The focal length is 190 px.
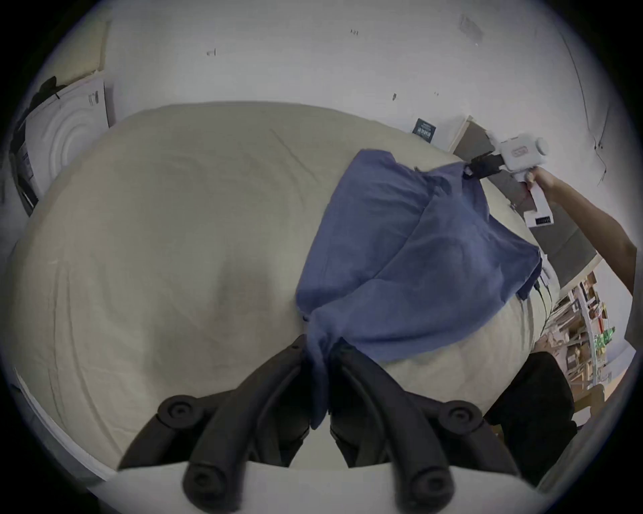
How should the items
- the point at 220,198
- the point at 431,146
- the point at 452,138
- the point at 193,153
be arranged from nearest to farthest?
the point at 220,198
the point at 193,153
the point at 431,146
the point at 452,138

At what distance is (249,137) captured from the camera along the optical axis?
1.076ft

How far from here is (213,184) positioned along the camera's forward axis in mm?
214

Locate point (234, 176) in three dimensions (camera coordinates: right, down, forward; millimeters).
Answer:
(-122, -113, 232)

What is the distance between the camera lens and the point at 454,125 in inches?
35.68

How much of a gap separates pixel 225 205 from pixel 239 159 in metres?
0.120

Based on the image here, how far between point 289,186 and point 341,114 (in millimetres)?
768

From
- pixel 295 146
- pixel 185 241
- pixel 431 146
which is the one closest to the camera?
pixel 185 241

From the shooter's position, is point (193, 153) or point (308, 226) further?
point (193, 153)

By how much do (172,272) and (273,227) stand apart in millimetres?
114

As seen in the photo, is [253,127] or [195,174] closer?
[195,174]

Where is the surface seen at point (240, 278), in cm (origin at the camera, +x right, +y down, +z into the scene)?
(-7.2, 1.8, 15.8)

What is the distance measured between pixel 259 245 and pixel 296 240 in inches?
1.57

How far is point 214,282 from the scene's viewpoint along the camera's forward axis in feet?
0.487

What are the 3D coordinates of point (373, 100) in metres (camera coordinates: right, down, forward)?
(0.281, -0.863, 0.782)

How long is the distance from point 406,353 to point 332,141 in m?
0.449

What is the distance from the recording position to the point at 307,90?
27.50 inches

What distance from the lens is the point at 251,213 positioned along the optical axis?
0.654 ft

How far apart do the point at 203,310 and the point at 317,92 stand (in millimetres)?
1053

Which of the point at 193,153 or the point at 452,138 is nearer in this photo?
the point at 193,153

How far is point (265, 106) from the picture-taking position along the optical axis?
1.891 feet

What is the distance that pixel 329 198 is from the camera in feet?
0.817

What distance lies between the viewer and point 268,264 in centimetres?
17.4
